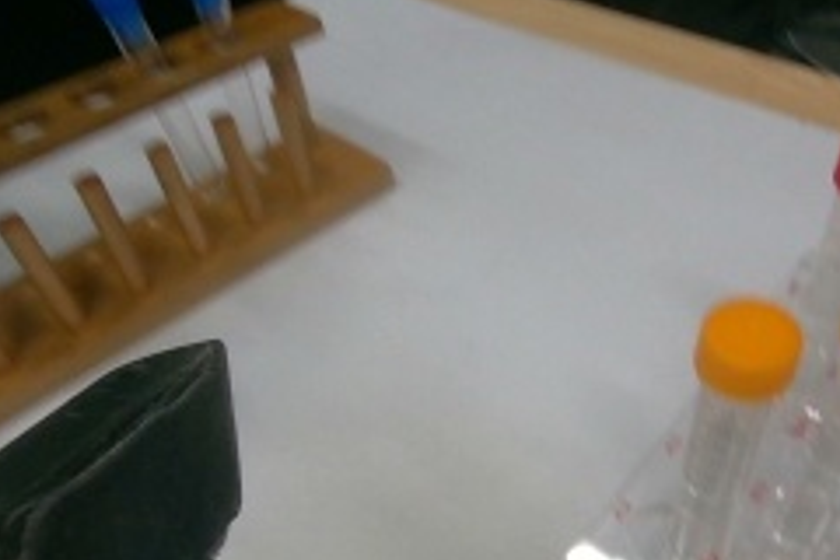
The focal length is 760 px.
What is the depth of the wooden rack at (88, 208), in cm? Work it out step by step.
Real size ~ 10.5 cm
Opposite edges: (23, 100), (158, 324)
Apparent size = sqrt((158 - 23)**2 + (324 - 100)**2) = 262 px
Distance = focal length * real size / apparent size = 760 * 10.5 / 262 = 30.5 cm
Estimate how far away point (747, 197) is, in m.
0.385
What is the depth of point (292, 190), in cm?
38.0
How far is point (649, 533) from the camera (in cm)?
18.2
